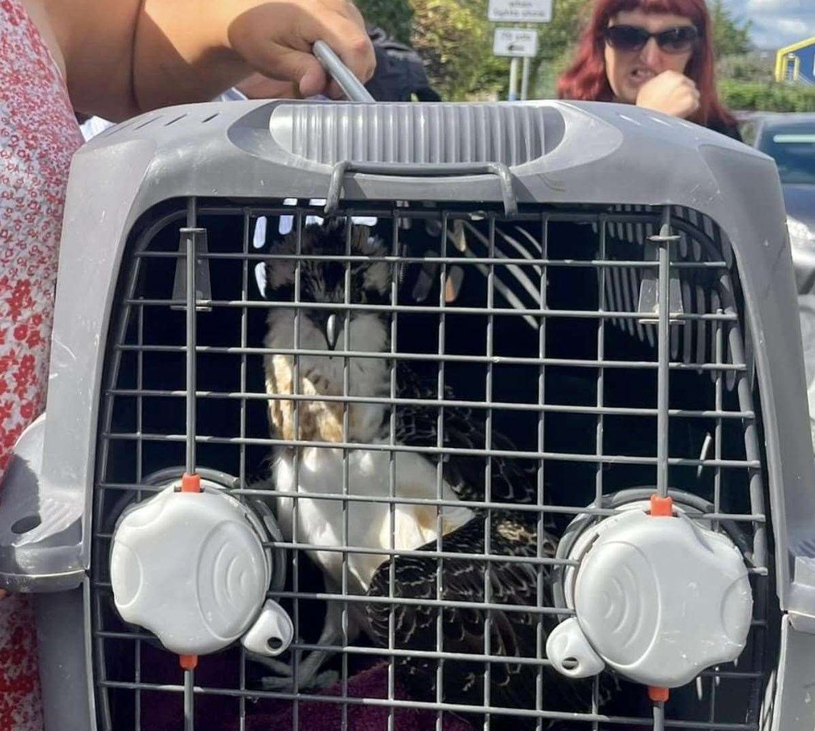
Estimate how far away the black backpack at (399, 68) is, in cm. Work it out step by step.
Opposite edges: (378, 28), (378, 101)
Actual size ≈ 16.1 cm
Size in the image = 101 - 28 = 73 px
Focal length ≈ 980 px
Distance from the camera = focal length × actual size / size in the image = 980 × 16.1 / 73 = 216.1 cm
